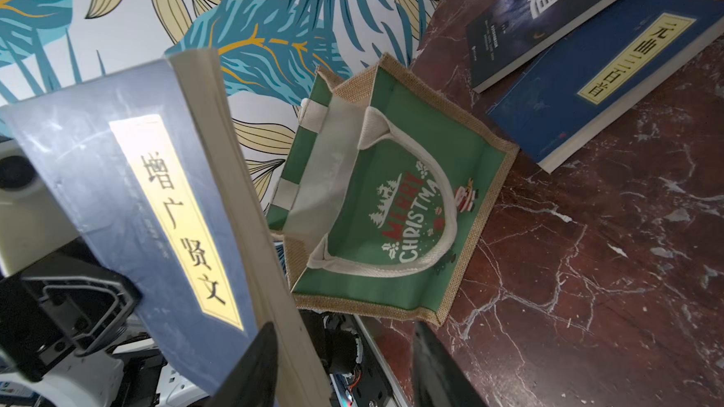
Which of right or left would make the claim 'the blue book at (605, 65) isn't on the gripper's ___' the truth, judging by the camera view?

Left

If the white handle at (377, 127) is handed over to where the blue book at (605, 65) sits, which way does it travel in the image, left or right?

Right

